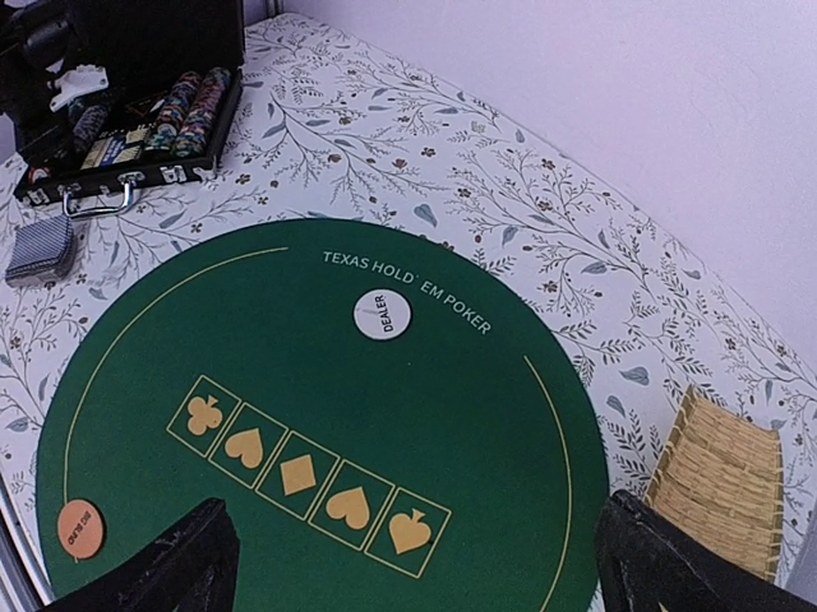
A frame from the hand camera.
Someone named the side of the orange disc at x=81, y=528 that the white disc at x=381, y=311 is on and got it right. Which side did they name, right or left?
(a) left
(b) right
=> (b)
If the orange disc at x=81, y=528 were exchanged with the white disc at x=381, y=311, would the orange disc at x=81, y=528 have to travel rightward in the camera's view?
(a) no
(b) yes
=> (b)
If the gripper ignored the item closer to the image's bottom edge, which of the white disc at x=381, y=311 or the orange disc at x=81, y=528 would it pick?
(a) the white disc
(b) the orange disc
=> (a)
